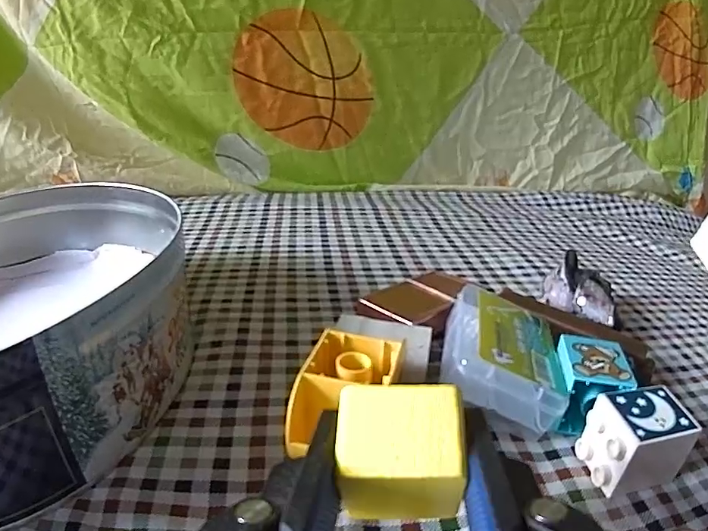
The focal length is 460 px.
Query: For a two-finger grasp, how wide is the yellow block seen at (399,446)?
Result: About 2.8 centimeters.
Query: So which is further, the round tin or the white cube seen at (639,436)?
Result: The white cube.
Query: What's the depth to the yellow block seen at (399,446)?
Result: About 10.0 centimeters.
